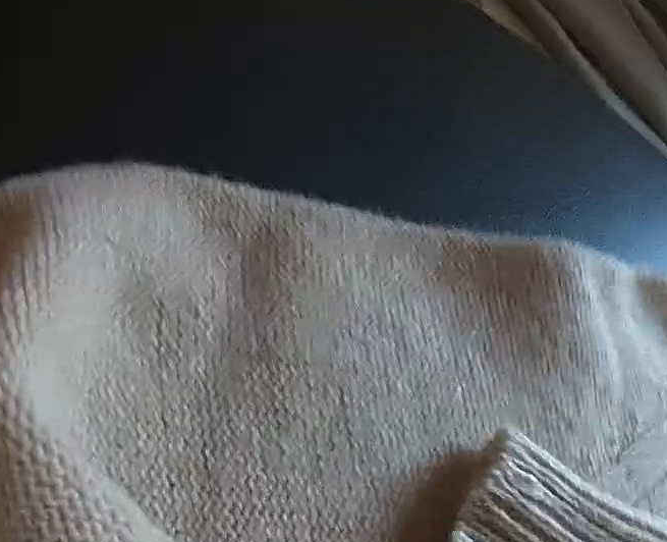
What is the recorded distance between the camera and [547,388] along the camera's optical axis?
0.504 feet

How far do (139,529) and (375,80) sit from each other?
0.559ft

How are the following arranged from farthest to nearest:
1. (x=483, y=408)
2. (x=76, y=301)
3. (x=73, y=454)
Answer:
1. (x=483, y=408)
2. (x=76, y=301)
3. (x=73, y=454)

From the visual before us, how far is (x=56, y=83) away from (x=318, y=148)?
0.259ft

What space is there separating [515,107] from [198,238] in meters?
0.167

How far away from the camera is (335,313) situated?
142 millimetres

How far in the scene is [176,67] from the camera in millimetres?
178

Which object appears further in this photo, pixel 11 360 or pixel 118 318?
pixel 118 318

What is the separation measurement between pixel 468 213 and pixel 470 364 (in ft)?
0.210

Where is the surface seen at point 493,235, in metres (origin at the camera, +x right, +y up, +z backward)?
(0.047, 0.011, -0.181)

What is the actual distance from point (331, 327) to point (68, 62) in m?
0.110

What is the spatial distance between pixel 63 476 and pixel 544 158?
212mm

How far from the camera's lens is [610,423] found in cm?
15.6

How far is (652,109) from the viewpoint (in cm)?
55.1

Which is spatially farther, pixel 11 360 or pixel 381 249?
pixel 381 249

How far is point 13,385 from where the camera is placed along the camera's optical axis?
95 mm

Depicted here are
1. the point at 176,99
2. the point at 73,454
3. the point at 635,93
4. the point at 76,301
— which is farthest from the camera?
the point at 635,93

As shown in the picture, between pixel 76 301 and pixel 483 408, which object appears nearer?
pixel 76 301

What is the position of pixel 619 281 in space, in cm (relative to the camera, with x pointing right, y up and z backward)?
(9.3, -0.1, -19.0)

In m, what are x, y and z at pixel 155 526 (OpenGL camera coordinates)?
(-0.033, -0.042, -0.100)

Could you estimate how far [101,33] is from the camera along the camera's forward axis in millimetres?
174

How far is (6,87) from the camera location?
0.149 meters

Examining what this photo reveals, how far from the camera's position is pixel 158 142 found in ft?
0.523
